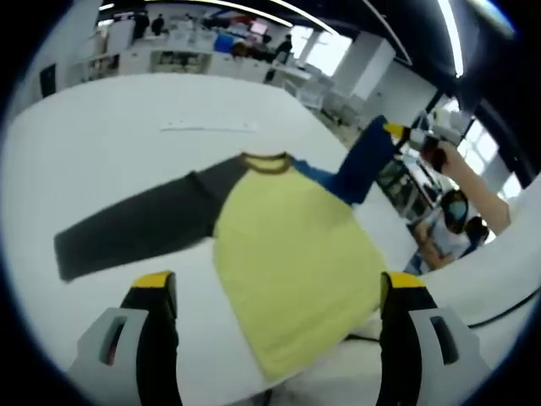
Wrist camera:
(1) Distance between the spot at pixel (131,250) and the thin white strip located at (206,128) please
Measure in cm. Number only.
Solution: 37.1
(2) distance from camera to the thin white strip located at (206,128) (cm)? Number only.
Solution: 44.2
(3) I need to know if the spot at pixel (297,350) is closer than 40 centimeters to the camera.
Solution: yes
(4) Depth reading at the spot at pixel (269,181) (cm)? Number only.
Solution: 39.9
